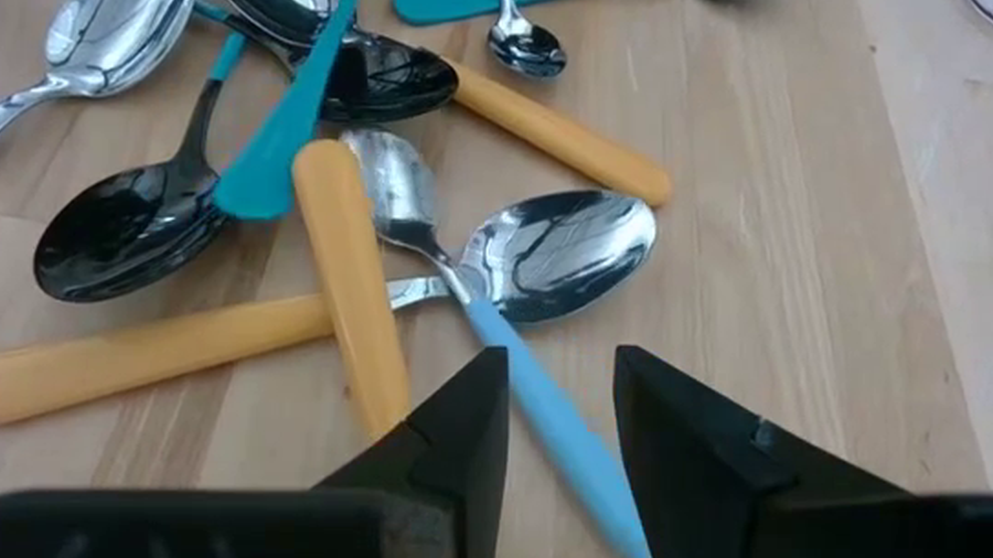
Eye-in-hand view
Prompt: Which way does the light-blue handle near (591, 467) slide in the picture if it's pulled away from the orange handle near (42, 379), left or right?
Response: Right.

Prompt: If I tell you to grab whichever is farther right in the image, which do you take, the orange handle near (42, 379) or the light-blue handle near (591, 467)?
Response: The light-blue handle.

